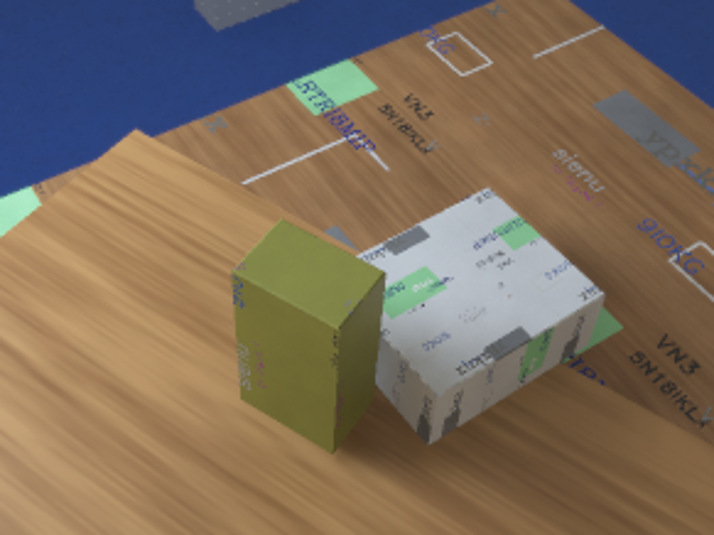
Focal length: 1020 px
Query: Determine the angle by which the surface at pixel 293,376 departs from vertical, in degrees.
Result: About 0 degrees
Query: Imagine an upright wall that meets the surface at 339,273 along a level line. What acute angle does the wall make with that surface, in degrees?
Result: About 90 degrees
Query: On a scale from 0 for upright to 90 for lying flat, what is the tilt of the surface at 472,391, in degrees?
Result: About 1 degree
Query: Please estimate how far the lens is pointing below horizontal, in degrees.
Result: About 50 degrees
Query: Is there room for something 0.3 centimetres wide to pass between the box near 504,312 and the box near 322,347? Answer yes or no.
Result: Yes
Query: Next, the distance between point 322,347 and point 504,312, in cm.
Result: About 9.6 centimetres
